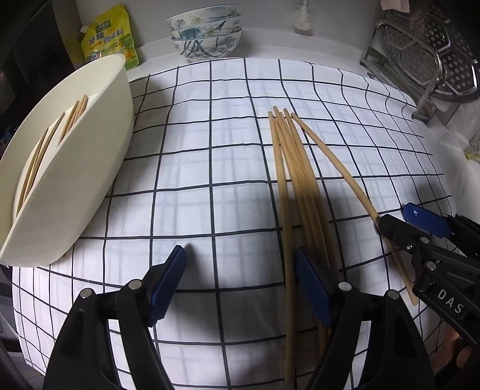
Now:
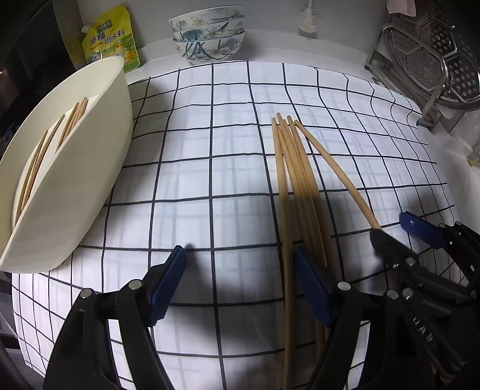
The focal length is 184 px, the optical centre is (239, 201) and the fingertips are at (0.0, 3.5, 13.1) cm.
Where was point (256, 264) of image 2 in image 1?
[256, 248]
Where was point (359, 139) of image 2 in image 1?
[354, 130]
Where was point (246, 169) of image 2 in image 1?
[244, 158]
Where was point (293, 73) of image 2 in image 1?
[289, 68]
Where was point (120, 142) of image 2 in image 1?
[121, 136]
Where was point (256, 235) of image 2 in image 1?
[255, 220]
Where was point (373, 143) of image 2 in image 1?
[368, 134]
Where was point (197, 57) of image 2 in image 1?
[195, 55]
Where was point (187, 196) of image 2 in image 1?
[188, 185]
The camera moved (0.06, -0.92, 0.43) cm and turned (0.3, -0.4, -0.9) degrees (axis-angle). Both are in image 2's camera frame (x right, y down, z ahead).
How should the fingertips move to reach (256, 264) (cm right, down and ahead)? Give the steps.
In image 1: (256, 248)
Lens distortion: small
Corrected for the turn = (256, 248) rotated by (-0.3, 0.4, 0.9) degrees = (257, 249)
Shift in y = 249 - 264 = -15 px
Pixels from centre = 249 - 201 = 48 px
Depth = (focal length * move down - pixels from centre * move ahead) / shift = (184 * (-0.92) - 48 * 0.43) / (-15) = (-169.28 - 20.64) / (-15) = -189.92 / (-15) = 12.7 cm
Right of the camera ≈ 1.2 cm
Down from the camera ≈ 4.5 cm
Offset = (right, down, depth) - fingertips = (1.2, 4.5, 12.7) - (0.0, 3.5, 13.1) = (1.2, 1.0, -0.4) cm
Between the fingers? yes
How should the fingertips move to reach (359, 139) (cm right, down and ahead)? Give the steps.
In image 1: (354, 130)
Lens distortion: too large to triangulate
Estimated depth ≈ 17.2 cm
Right of the camera ≈ 13.9 cm
Down from the camera ≈ -7.2 cm
Offset = (right, down, depth) - fingertips = (13.9, -7.2, 17.2) - (0.0, 3.5, 13.1) = (13.9, -10.7, 4.1) cm
Between the fingers? no
